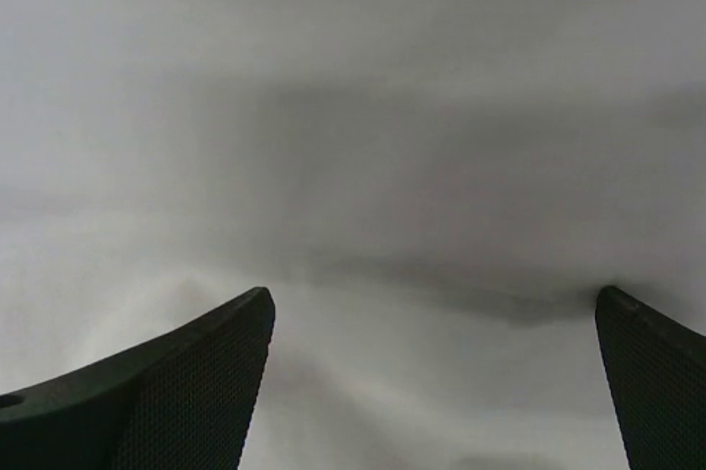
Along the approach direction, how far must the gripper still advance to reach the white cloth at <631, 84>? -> Around 25 millimetres to go.
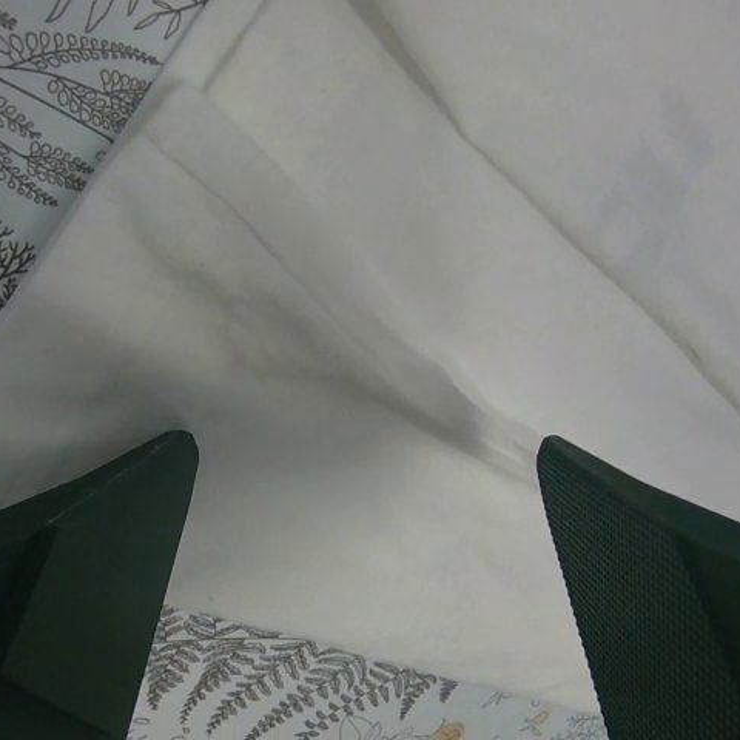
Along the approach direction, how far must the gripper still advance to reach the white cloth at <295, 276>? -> Around 31 millimetres to go.
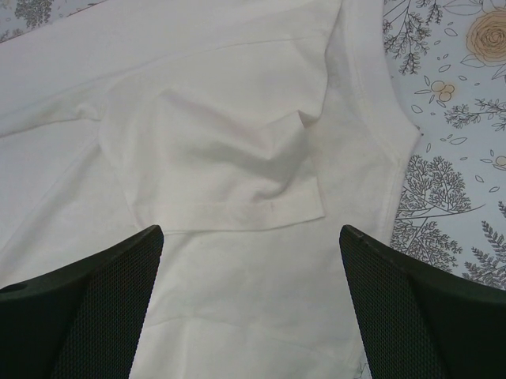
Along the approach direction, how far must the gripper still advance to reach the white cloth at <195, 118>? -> Around 163 millimetres to go.
